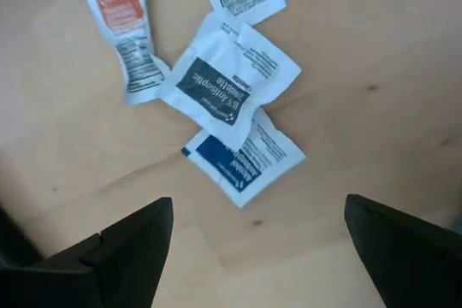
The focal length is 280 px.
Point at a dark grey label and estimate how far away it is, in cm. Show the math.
Location: (205, 85)
Edges: (187, 72), (239, 111)
Size in pixels = √((239 − 187)² + (111 − 72)²) = 65 px
Actual size ≈ 3.3 cm
Distance = focal length × actual size ÷ size in pixels = 280 × 3.3 ÷ 65 = 14.2 cm
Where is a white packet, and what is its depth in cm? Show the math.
Location: (243, 170)
Edges: (214, 181), (273, 125)
Size in pixels = √((273 − 214)² + (181 − 125)²) = 81 px
Actual size ≈ 4.7 cm
Distance = focal length × actual size ÷ size in pixels = 280 × 4.7 ÷ 81 = 16.2 cm
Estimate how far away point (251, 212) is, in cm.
16.8
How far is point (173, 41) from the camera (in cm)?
13.8
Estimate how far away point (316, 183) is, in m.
0.157
